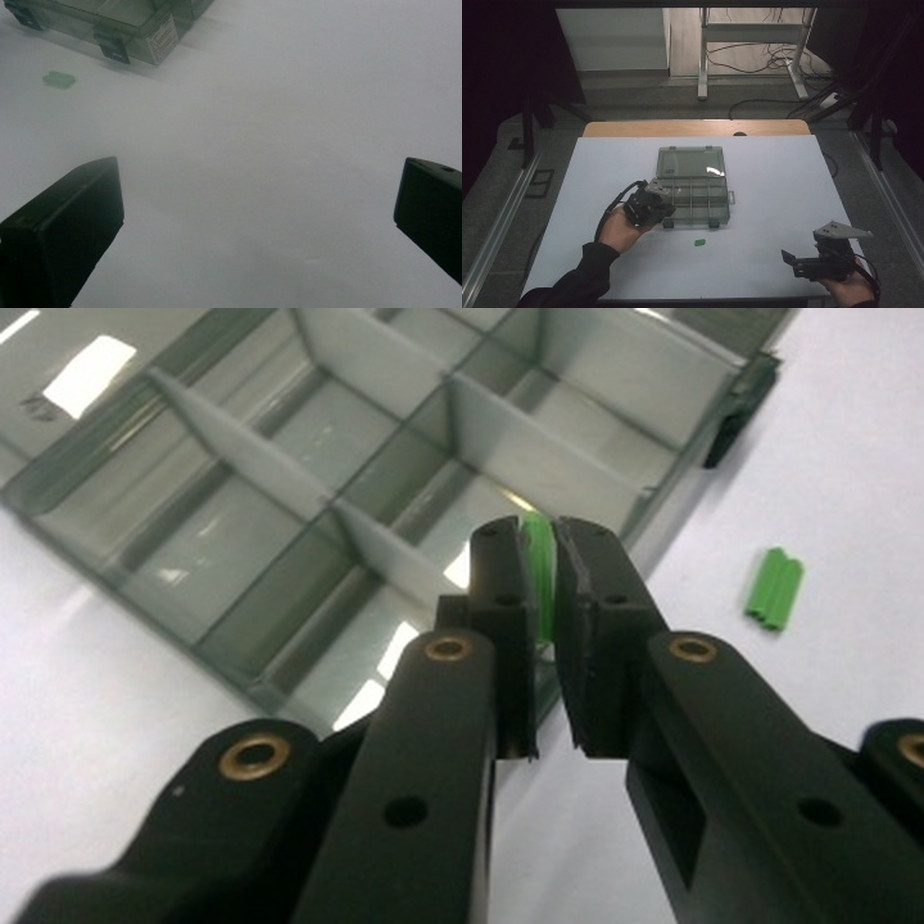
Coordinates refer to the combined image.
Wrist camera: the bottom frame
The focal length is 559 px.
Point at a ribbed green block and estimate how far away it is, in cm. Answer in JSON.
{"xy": [774, 586], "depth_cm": 17.5}
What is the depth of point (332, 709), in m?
0.161
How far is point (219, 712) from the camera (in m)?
0.160
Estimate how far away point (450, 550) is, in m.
0.178
